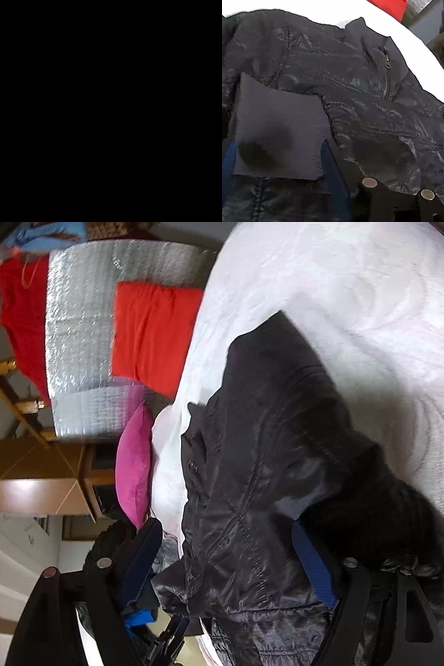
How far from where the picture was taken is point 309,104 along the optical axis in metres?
0.220

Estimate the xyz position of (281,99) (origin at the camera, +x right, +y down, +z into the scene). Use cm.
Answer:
(-5.1, -1.1, 19.7)

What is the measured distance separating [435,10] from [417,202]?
117.7cm

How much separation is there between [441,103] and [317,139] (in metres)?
0.380

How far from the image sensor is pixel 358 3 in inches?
20.52

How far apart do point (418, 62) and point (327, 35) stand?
37.2 centimetres

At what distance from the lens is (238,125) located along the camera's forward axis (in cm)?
15.5

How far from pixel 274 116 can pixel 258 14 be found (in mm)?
152

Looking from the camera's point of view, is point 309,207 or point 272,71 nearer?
point 309,207

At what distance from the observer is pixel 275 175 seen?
6.58 inches

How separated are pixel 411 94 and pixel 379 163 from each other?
0.638 feet

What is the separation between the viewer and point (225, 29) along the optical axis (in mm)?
190

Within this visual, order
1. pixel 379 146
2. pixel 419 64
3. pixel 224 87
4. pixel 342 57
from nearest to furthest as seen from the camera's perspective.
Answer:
pixel 224 87 < pixel 379 146 < pixel 342 57 < pixel 419 64

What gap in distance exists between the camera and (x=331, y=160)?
0.347 feet

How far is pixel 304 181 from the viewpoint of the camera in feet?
0.603

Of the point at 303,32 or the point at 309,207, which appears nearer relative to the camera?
the point at 309,207

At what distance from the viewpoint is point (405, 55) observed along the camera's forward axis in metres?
0.532

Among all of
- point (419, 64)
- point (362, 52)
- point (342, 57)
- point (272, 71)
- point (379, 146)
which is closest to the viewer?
point (272, 71)

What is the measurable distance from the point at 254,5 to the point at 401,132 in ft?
1.026

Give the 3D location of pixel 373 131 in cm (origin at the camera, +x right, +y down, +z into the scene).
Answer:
(5.4, 2.7, 27.0)

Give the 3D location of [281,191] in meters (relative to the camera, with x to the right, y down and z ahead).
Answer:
(-0.041, 0.071, 0.166)

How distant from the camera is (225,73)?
15.0 centimetres

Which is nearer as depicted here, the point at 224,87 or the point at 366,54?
the point at 224,87
